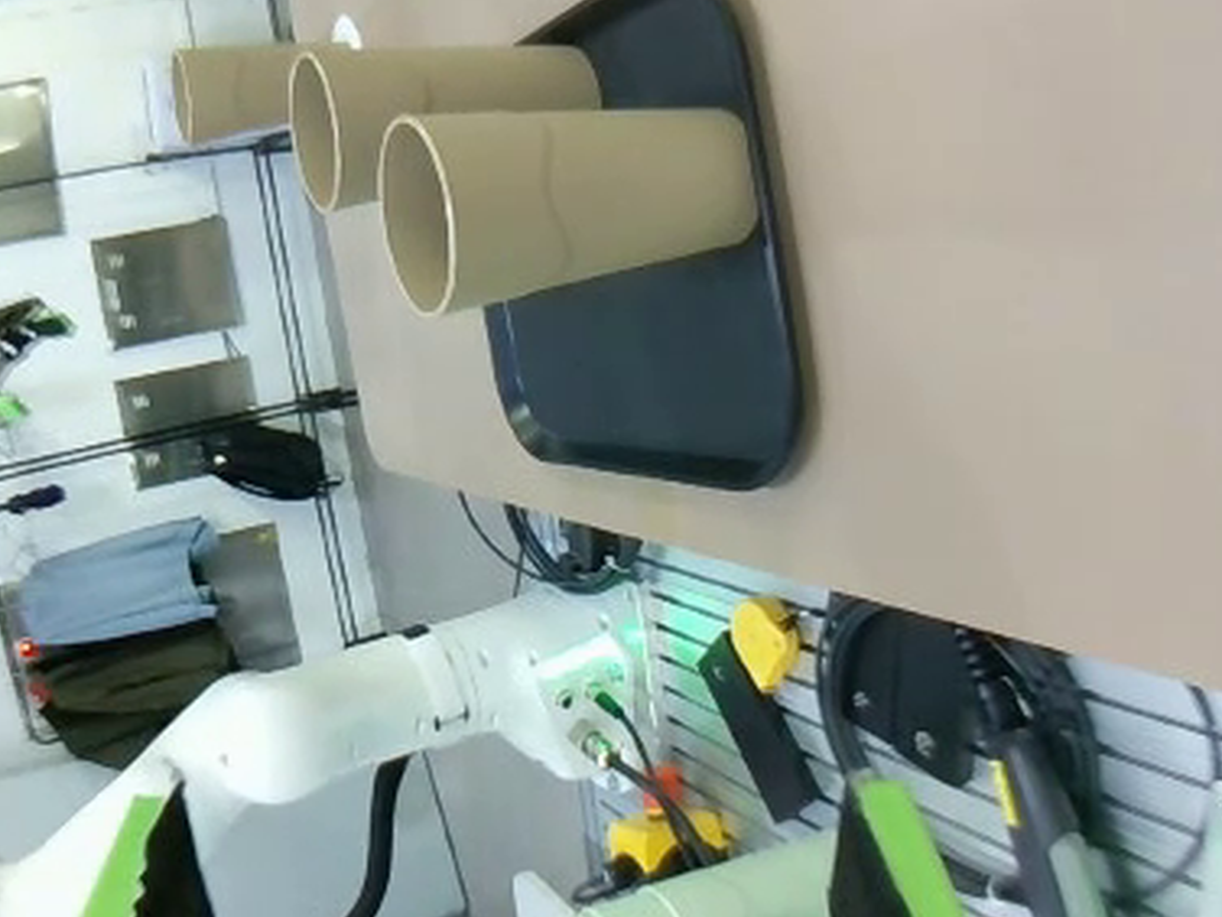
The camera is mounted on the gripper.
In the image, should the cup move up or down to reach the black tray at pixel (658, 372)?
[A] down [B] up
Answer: A
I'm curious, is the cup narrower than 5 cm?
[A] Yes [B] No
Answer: B
